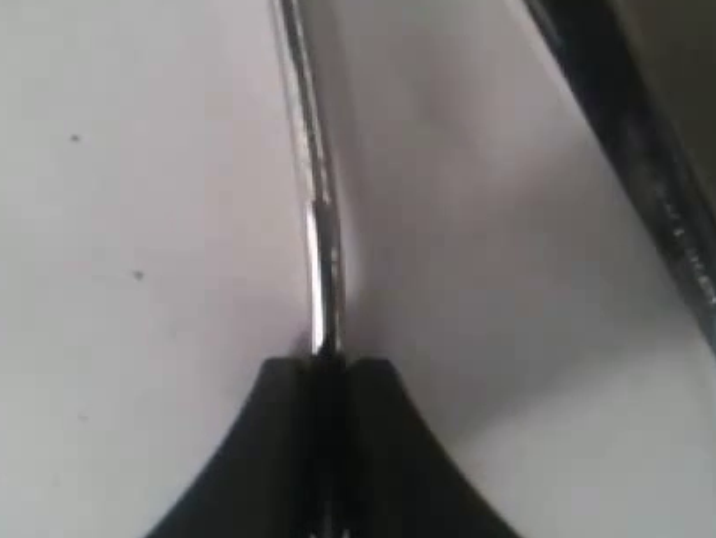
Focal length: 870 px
> Is the spot at pixel [254, 461] farther from the camera than the spot at pixel [475, 388], or is it the other way around?
The spot at pixel [475, 388] is more distant.
> What distance separates the spot at pixel [126, 198] from the spot at pixel [254, 461]?
~4.0 centimetres
> Report the depth value at the spot at pixel [658, 261].
12.4 centimetres.
> Find the depth of the spot at pixel [420, 295].
It's 12.0 centimetres away.
> What is the distance between the camera and the spot at pixel [554, 320]?
Roughly 12.4 centimetres.
> I want to know how far the spot at pixel [126, 198] is from the camera.
Estimated at 11.1 centimetres.
> does the spot at pixel [450, 394] exceed 24 centimetres in distance from the camera
no
> need distance the spot at pixel [450, 394] to the spot at pixel [658, 261]
I get 3.4 centimetres.
